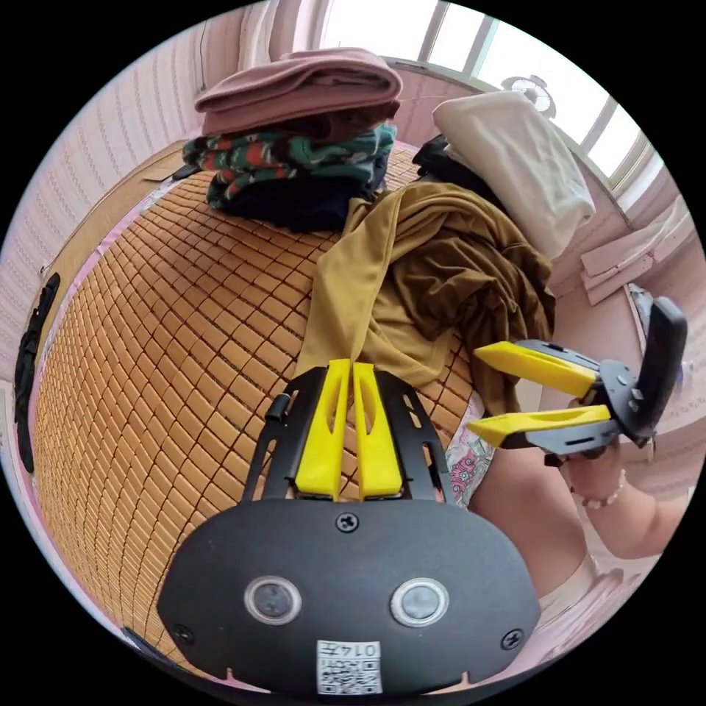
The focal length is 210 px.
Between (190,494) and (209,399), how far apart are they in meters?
0.118

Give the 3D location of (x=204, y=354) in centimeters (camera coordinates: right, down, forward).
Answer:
(-18.6, -0.7, 21.5)

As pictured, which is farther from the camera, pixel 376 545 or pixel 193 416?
pixel 193 416

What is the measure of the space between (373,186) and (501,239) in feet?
0.744

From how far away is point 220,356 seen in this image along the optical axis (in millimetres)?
218

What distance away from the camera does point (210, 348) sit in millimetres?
220

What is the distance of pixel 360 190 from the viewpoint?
266 mm

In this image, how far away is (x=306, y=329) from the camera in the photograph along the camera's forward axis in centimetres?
23.0

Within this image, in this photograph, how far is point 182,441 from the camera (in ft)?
0.589

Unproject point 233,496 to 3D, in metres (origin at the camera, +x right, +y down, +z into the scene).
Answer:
(-0.131, 0.147, 0.172)

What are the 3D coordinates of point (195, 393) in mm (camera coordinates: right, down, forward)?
(-188, 38, 200)

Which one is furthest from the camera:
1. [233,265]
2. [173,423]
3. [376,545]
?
[233,265]

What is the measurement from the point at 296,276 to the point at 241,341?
4.44 inches

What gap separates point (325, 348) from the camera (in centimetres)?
22.1

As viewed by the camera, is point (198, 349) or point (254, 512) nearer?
point (254, 512)

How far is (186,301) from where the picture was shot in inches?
9.22

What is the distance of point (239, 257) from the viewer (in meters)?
0.265

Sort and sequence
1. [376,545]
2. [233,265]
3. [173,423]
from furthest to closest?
[233,265], [173,423], [376,545]

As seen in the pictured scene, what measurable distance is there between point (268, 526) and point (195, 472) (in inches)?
8.57

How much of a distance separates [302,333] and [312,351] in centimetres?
3.1

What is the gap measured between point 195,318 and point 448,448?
0.371 meters

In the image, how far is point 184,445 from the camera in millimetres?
178

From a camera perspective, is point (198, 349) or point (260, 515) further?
point (198, 349)
